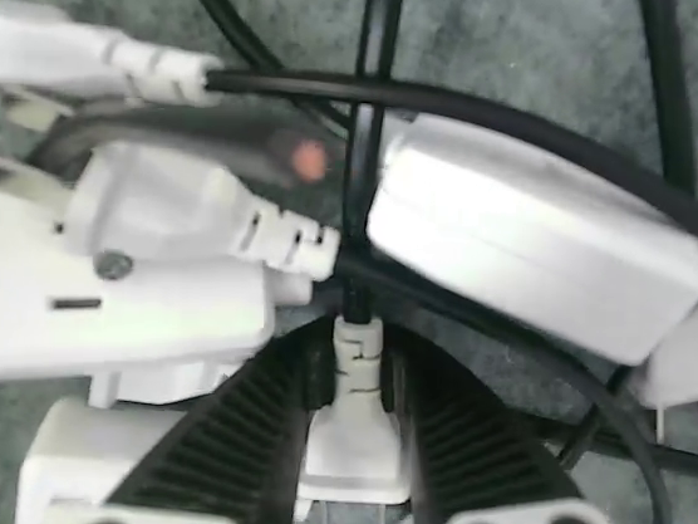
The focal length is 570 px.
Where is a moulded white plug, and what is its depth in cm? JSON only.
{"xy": [350, 444], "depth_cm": 12.2}
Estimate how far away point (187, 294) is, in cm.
10.2
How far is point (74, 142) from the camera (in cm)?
9.4
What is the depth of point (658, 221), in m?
0.100
